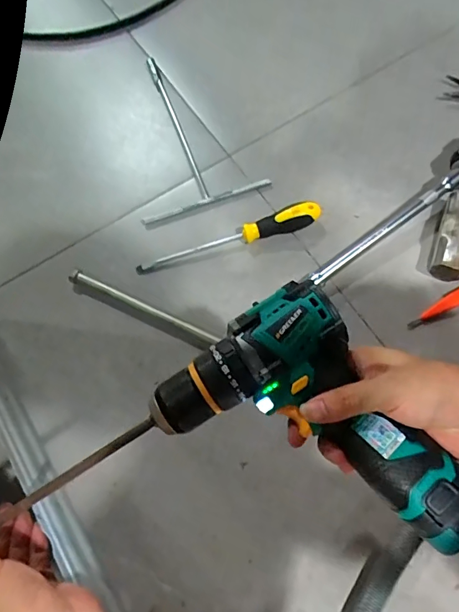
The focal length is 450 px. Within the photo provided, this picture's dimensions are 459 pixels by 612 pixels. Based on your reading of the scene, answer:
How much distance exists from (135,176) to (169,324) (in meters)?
0.245

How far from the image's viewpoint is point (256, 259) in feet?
1.916

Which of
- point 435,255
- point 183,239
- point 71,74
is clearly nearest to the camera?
point 435,255

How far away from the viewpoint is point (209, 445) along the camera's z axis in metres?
0.502

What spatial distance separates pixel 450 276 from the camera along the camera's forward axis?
0.542 metres

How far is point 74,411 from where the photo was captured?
0.526 metres

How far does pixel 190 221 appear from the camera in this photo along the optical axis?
609 millimetres

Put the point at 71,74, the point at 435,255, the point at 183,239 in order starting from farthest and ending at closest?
the point at 71,74, the point at 183,239, the point at 435,255

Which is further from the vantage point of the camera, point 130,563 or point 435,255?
point 435,255

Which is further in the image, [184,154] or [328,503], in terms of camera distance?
[184,154]

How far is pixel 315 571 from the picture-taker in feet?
1.500

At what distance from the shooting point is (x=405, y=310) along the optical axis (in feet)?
1.800

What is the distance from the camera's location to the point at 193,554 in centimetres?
47.1

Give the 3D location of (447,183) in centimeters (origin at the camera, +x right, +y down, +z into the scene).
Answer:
(27.4, -15.4, 56.2)

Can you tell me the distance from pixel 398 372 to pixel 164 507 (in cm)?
31.5

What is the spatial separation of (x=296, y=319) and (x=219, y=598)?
1.065 feet

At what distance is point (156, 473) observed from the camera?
1.619ft

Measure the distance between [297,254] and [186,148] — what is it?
23.3 centimetres

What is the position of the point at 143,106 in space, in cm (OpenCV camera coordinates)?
(-13.3, -30.7, 68.8)

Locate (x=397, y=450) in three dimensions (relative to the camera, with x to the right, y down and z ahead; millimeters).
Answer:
(109, 94, 290)

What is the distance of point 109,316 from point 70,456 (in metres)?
0.172

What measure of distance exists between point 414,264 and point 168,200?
1.109 ft

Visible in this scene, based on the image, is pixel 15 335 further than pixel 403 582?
Yes
